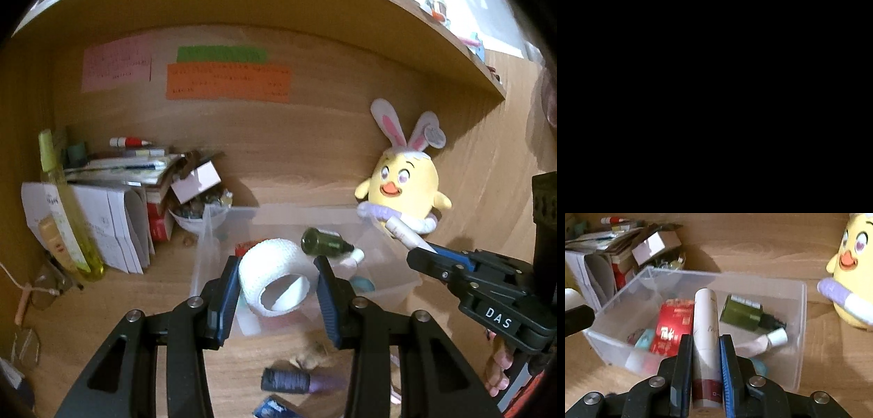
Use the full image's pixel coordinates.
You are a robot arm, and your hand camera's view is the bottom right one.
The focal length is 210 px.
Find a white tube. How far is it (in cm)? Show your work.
Pixel: (705, 346)
Edge pixels: (694, 348), (719, 348)
Span in pixels = 719 − 694 = 25 px
Real span ≈ 1.3 cm
Distance = focal length × real span ÷ span in pixels = 210 × 1.3 ÷ 25 = 10.9 cm
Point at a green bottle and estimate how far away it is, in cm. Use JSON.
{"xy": [741, 314], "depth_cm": 27.6}
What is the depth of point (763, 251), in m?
0.383
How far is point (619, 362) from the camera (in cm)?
25.8
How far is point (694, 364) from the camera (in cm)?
9.6
